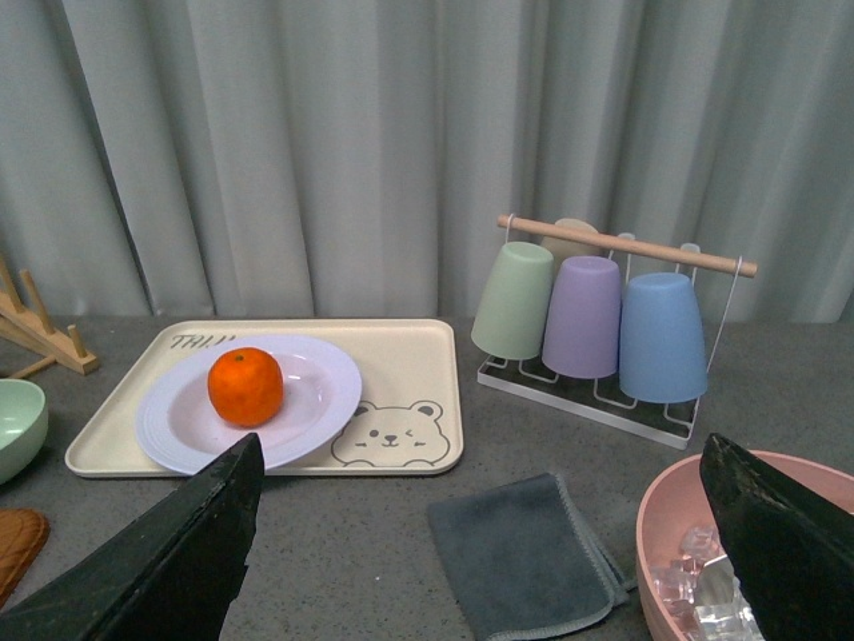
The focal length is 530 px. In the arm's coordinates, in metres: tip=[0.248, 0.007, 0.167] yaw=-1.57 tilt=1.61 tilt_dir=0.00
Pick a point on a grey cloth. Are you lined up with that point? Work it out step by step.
Grey cloth: at (521, 556)
Going straight down, the gripper lands: below the picture
Gap right in the picture ≈ 0.058 m
Gap up in the picture ≈ 0.203 m
Picture right, in the arm's axes = (cos(yaw), sin(yaw)) = (cos(-1.57), sin(-1.57)) = (0.001, -1.000)
Picture up, in the arm's axes = (-sin(yaw), cos(yaw)) = (1.000, 0.001)
Move = gap right · picture right + gap up · picture up = 0.058 · (0.001, -1.000) + 0.203 · (1.000, 0.001) = (0.203, -0.058) m
Goal = tip + move = (0.248, 0.007) + (0.203, -0.058) = (0.451, -0.051) m
Distance to move = √(0.203² + (-0.058)²) = 0.211 m
Lined up (within 0.02 m)? 0.211 ≥ 0.02, so no
